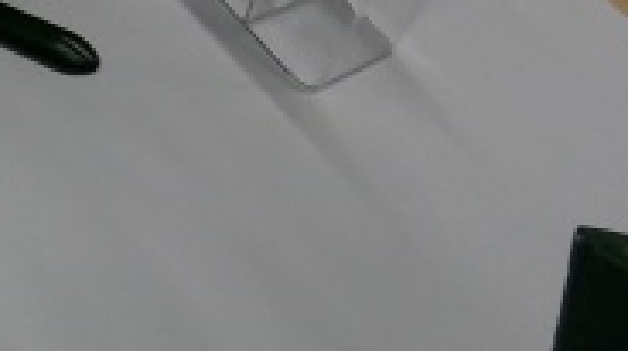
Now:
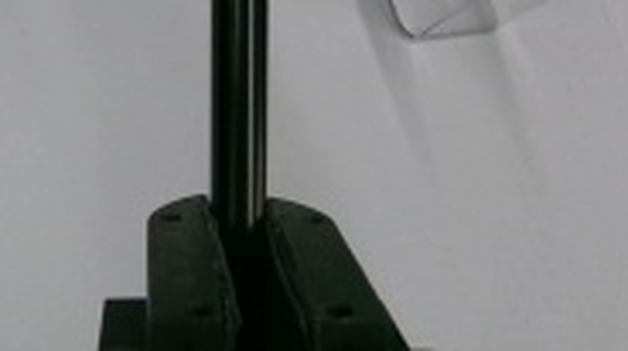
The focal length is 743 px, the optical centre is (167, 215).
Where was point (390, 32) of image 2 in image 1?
[294, 92]
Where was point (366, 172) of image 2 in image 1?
[312, 215]
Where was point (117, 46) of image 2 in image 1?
[55, 194]
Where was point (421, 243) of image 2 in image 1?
[387, 257]
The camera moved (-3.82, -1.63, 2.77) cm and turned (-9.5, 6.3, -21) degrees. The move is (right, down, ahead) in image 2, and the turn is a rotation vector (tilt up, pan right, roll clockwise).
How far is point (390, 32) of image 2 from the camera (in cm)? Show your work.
In image 1: (294, 92)
Lens distortion: small
Without the rotation = (294, 92) rotated by (9.5, -6.3, 21) degrees = (275, 7)
Parallax in x = 275 − 390 = -115 px
Pixels from centre = 275 − 167 = 108 px
Depth = (focal length × move right − pixels from centre × move ahead) / parallax = (743 × (-3.82) − 108 × 2.77) / (-115) = (-2838.26 − 299.16) / (-115) = -3137.42 / (-115) = 27.3 cm
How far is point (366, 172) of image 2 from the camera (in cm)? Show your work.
In image 1: (312, 215)
Lens distortion: small
Without the rotation = (312, 215) rotated by (9.5, -6.3, 21) degrees = (244, 132)
Parallax in x = 244 − 366 = -122 px
Pixels from centre = 244 − 167 = 77 px
Depth = (focal length × move right − pixels from centre × move ahead) / parallax = (743 × (-3.82) − 77 × 2.77) / (-122) = (-2838.26 − 213.29) / (-122) = -3051.55 / (-122) = 25.0 cm
